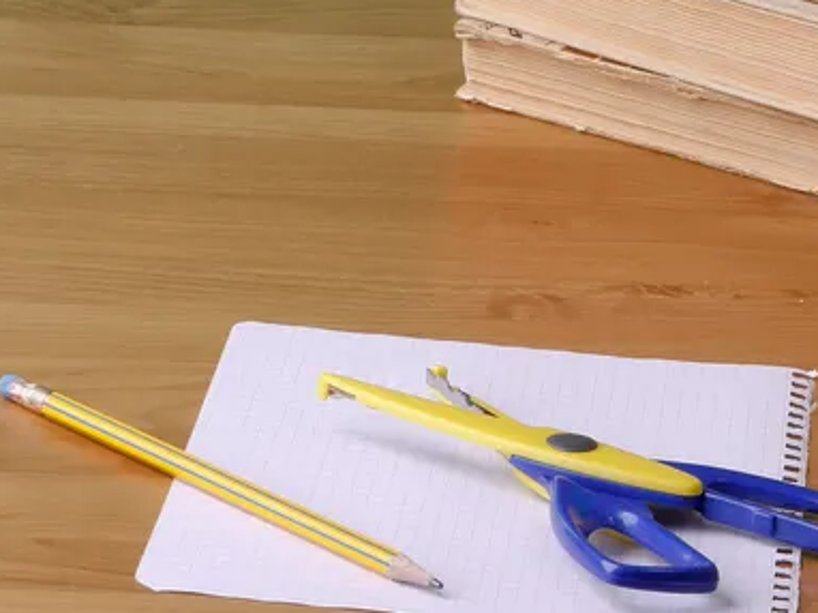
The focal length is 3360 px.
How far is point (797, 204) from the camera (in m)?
1.237
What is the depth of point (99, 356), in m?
1.110
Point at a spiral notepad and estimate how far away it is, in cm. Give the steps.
Position in the image: (472, 485)
Edges: (176, 485), (799, 479)
Size in the image = √((799 − 176)² + (485 − 479)²) = 623 px
Real size ≈ 19.3 cm
Distance = focal length × real size / size in the image = 3360 × 19.3 / 623 = 104.1 cm
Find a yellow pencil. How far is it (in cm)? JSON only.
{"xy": [217, 483], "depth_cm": 102.7}
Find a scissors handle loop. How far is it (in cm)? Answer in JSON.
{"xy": [780, 511], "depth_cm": 102.0}
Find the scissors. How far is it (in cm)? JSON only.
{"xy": [622, 487], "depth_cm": 100.7}
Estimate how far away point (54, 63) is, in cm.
135.4
